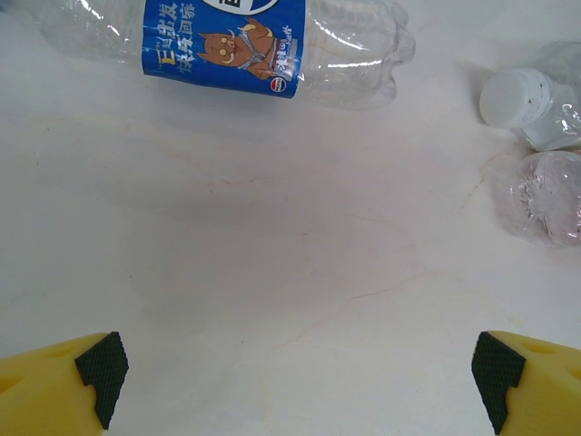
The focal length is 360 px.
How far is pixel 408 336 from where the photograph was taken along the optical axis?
20.5cm

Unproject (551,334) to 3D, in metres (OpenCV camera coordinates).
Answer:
(0.175, 0.078, 0.237)

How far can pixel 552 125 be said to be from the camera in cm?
24.5

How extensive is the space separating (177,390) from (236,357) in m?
0.030

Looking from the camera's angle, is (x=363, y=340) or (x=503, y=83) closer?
(x=363, y=340)

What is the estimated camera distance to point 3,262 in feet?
0.512

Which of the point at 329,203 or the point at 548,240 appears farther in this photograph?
the point at 548,240

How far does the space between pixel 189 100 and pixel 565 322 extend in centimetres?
28.5

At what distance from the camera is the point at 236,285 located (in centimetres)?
18.4

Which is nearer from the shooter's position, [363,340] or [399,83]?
[363,340]

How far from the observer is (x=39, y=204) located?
166 millimetres

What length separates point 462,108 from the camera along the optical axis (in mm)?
266

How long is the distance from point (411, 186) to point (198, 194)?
0.136 m

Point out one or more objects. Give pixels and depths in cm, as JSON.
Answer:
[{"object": "table", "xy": [272, 272], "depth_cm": 19.1}, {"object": "blue-labelled plastic bottle", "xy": [227, 45], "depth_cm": 17.1}]

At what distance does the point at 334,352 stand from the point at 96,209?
0.141 m

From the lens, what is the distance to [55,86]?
0.182 meters

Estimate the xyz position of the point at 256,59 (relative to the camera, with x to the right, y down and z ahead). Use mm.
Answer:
(-17, -78, 175)

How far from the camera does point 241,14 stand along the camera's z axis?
0.172 metres
